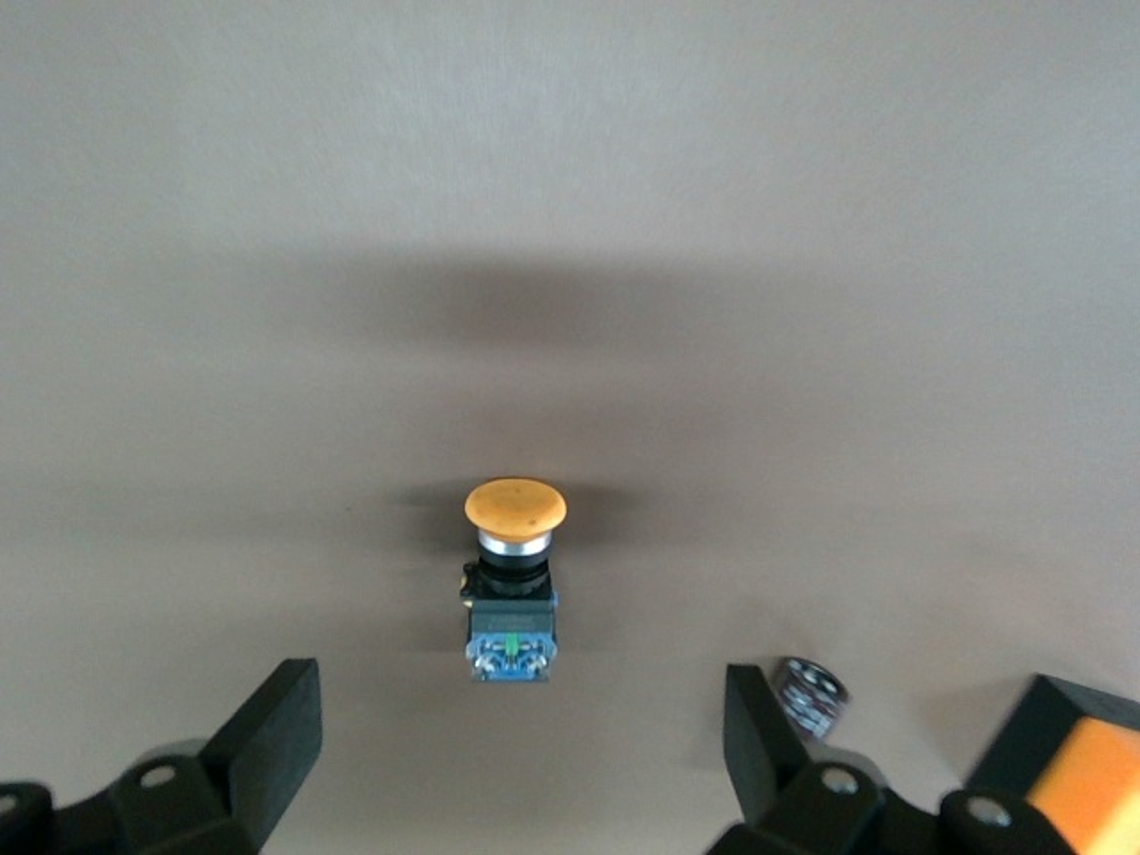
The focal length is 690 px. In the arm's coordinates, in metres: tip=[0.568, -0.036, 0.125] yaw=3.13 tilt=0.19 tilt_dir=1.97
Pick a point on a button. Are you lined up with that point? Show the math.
Button: at (510, 574)
Spot straight below the gripper: (522, 517)
Error right in the image ≈ -0.006 m
Error up in the image ≈ -0.024 m
Image right, in the arm's axes = (cos(yaw), sin(yaw)) = (cos(3.13), sin(3.13)) = (-1.000, 0.012)
Image up, in the arm's axes = (-sin(yaw), cos(yaw)) = (-0.012, -1.000)
Move = error right × image right + error up × image up = -0.006 × (-1.000, 0.012) + (-0.024) × (-0.012, -1.000) = (0.006, 0.024) m
Goal = tip + move = (0.568, -0.036) + (0.006, 0.024) = (0.574, -0.012) m
Distance to move = √(0.006² + 0.024²) = 0.025 m
Lined up (within 0.02 m)? 0.025 ≥ 0.02, so no
